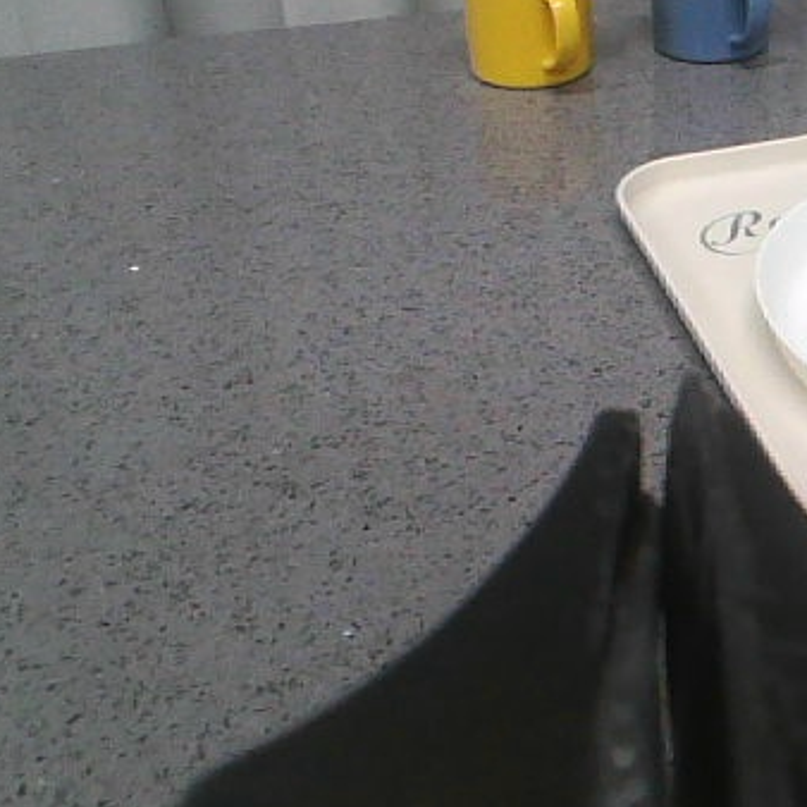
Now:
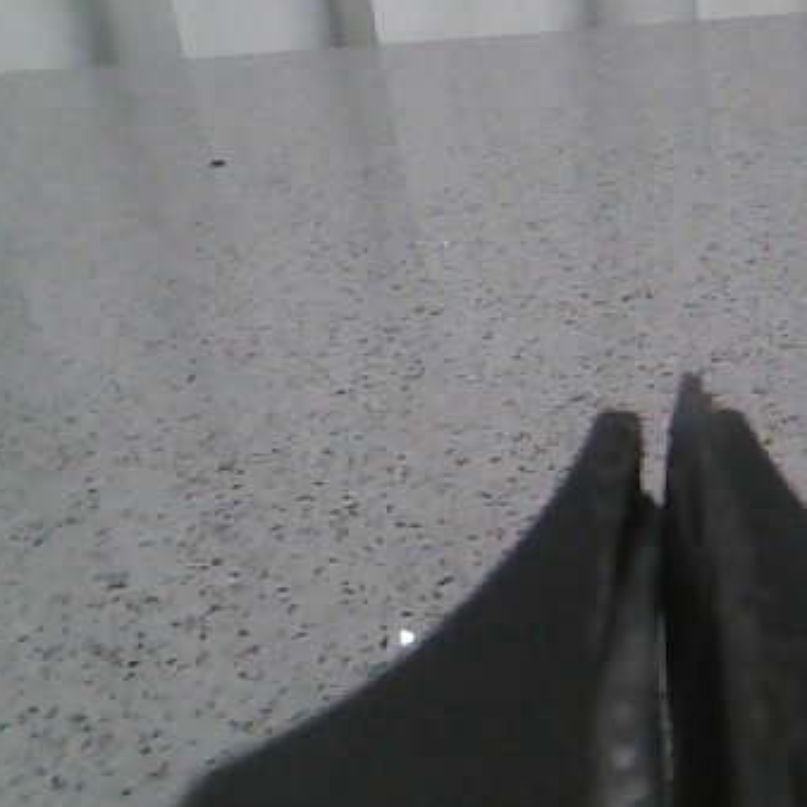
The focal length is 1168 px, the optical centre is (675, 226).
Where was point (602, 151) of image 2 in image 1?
[194, 206]
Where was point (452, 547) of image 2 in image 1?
[77, 683]
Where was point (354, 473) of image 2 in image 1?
out of view
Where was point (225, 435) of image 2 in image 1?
out of view
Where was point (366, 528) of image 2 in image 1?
out of view
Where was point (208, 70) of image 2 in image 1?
out of view
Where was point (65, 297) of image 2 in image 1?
out of view
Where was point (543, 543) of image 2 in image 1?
on the gripper
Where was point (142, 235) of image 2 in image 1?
out of view
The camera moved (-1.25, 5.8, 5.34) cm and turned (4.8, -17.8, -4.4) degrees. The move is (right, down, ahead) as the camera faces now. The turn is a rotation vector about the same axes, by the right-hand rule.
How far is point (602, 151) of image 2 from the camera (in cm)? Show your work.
In image 1: (194, 206)
Lens distortion: small
Corrected for the turn = (194, 206) rotated by (-4.8, 17.8, 4.4) degrees = (580, 282)
Disparity in y = 282 - 151 = 131 px
Pixels from centre = 282 - 226 = 56 px
Depth = (focal length · move down - pixels from centre · move ahead) / disparity = (1168 · 5.8 - 56 · 5.34) / 131 = (6774.4 - 299.04) / 131 = 6475.36 / 131 = 49.4 cm
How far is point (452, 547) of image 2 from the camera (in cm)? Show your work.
In image 1: (77, 683)
Lens distortion: small
Corrected for the turn = (77, 683) rotated by (-4.8, 17.8, 4.4) degrees = (438, 714)
Disparity in y = 714 - 547 = 167 px
Pixels from centre = 714 - 226 = 488 px
Depth = (focal length · move down - pixels from centre · move ahead) / disparity = (1168 · 5.8 - 488 · 5.34) / 167 = (6774.4 - 2605.92) / 167 = 4168.48 / 167 = 25.0 cm
